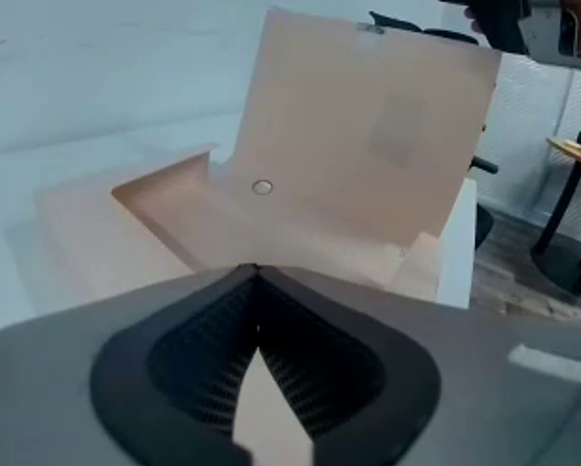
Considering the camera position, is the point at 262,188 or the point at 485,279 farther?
the point at 485,279

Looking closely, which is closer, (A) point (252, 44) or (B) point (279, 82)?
(B) point (279, 82)

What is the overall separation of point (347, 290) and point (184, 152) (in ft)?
1.01

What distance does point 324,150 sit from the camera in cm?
37.1

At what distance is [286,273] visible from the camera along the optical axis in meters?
0.11

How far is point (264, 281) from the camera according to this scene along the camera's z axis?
109 millimetres

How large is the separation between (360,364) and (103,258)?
0.19 metres

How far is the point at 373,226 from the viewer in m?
0.38

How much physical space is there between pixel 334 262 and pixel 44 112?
49.5cm

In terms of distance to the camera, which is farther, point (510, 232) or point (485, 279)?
point (510, 232)

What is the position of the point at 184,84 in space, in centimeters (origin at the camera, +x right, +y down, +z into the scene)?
(-23.8, -32.0, 54.4)

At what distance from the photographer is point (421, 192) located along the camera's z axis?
33.8 centimetres

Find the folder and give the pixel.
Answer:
[269, 427]

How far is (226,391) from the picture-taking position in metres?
0.11

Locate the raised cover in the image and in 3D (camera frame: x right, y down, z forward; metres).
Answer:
[366,131], at (0.098, -0.122, 0.340)

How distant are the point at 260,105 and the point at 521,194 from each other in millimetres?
2640

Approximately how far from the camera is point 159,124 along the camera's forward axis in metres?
0.55

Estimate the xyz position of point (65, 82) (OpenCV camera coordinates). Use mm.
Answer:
(-377, -222, 341)

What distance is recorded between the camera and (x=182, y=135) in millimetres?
531
